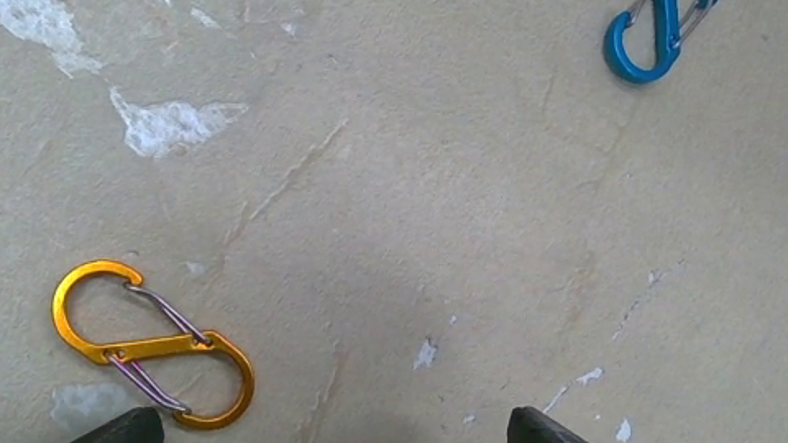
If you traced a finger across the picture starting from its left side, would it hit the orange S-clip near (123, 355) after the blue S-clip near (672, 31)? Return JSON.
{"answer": "no"}
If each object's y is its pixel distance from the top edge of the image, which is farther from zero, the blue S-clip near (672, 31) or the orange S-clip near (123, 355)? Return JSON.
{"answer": "the orange S-clip"}
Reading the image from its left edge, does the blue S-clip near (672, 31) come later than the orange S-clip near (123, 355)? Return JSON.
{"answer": "yes"}
